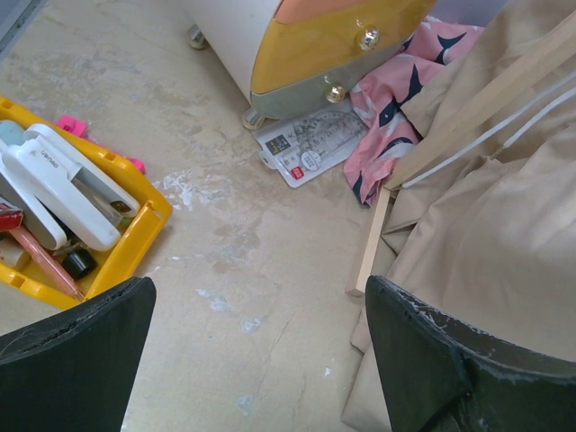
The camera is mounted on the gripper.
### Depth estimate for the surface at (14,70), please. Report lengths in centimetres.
38.8 centimetres

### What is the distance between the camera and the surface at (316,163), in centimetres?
45.0 centimetres

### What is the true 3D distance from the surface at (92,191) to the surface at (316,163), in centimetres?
24.1 centimetres

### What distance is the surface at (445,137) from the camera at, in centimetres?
35.1 centimetres

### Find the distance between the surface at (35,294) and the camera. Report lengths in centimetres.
25.8 centimetres

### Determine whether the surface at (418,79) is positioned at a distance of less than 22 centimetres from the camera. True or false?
False

